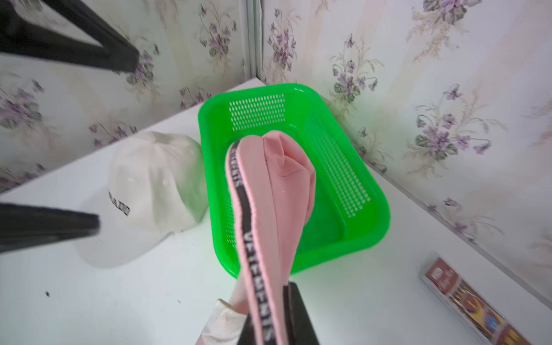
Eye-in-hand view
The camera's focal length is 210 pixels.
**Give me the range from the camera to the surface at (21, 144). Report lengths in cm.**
44.2 cm.

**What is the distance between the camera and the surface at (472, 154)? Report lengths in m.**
0.369 m.

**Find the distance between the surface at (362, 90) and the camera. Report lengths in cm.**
47.0 cm.

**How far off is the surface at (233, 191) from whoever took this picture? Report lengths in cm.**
8.2 cm.

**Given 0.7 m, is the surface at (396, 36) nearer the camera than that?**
Yes.

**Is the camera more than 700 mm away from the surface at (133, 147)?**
No.

